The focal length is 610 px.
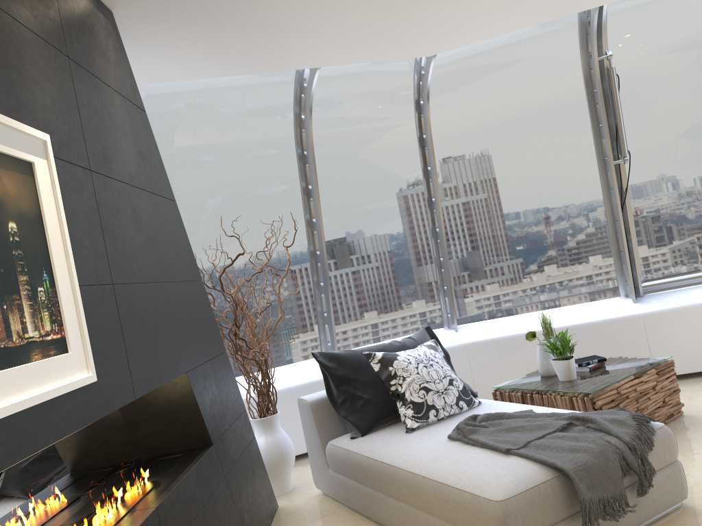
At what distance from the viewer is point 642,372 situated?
413cm

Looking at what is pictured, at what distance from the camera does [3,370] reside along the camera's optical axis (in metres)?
1.49

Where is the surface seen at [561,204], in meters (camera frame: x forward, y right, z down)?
(5.65, 1.95, -0.54)

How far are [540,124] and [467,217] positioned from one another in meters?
1.07

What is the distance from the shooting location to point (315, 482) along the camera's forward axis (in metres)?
4.26

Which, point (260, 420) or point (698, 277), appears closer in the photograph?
point (260, 420)

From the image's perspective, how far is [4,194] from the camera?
1665mm

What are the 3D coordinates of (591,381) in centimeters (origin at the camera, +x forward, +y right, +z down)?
(412, 163, 80)

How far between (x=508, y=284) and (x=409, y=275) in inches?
38.4

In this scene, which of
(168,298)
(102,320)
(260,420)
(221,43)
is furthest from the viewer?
(260,420)

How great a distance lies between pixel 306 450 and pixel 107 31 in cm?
367

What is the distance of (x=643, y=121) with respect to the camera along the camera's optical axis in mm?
5302

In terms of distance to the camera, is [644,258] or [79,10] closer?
[79,10]

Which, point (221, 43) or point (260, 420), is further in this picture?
point (260, 420)

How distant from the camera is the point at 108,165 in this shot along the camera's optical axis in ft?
8.03

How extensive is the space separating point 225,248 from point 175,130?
3.50 ft

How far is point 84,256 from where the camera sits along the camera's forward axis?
208 cm

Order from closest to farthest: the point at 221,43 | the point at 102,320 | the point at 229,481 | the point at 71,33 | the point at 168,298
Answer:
1. the point at 102,320
2. the point at 71,33
3. the point at 168,298
4. the point at 229,481
5. the point at 221,43

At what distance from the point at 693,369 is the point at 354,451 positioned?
10.8ft

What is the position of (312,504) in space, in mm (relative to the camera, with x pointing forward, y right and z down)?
(4084, -256, 1623)

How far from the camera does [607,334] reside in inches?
211

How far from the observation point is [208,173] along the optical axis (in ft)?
16.8

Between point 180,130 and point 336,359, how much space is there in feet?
7.57
